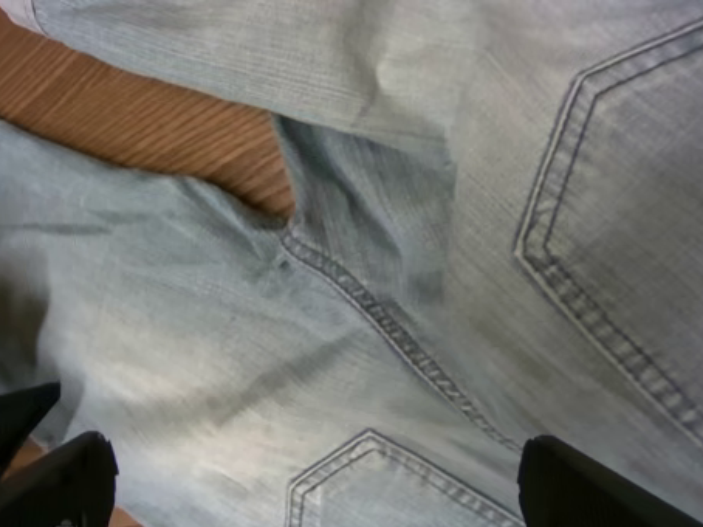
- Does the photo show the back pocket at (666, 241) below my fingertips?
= Nope.
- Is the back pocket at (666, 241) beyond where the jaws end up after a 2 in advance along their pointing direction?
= Yep.
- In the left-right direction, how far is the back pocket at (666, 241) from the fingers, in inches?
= right: 5.3
